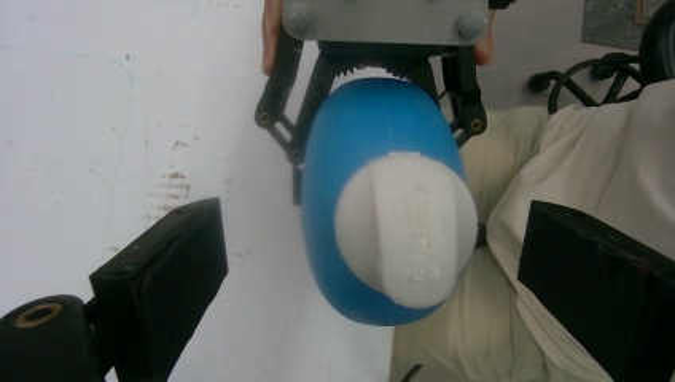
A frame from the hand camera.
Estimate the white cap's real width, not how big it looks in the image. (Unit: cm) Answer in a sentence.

Edge to edge, the white cap spans 3.0 centimeters.

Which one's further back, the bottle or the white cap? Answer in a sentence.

Given the bottle and the white cap, the farther one from the lens is the bottle.

